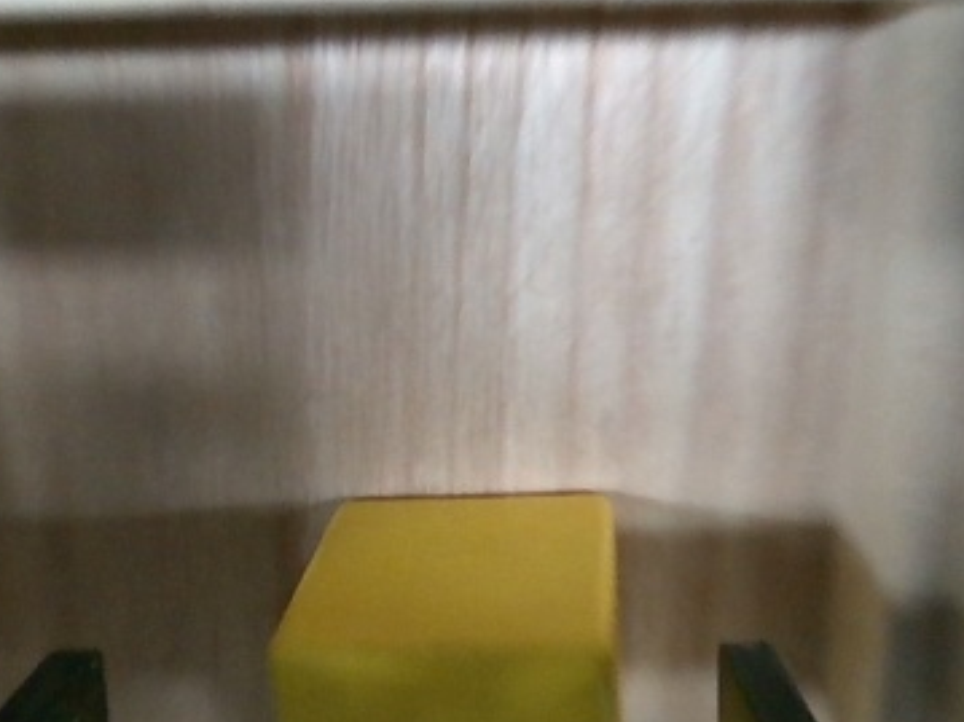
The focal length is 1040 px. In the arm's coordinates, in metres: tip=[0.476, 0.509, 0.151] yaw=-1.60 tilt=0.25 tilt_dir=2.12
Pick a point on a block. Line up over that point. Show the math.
Block: pixel (457, 712)
Where the gripper would land: (413, 664)
Offset right in the picture ≈ 0.010 m
Offset up in the picture ≈ 0.000 m
Picture right, in the arm's axes = (cos(yaw), sin(yaw)) = (cos(-1.60), sin(-1.60)) = (-0.029, -1.000)
Picture up, in the arm's axes = (-sin(yaw), cos(yaw)) = (1.000, -0.029)
Move = offset right × picture right + offset up × picture up = 0.010 × (-0.029, -1.000) + 0.000 × (1.000, -0.029) = (0.000, -0.010) m
New position = tip + move = (0.476, 0.509) + (0.000, -0.010) = (0.476, 0.499) m
Distance to move = √(0.000² + (-0.010)²) = 0.010 m
Already lined up (within 0.02 m)? 0.010 < 0.02, so yes
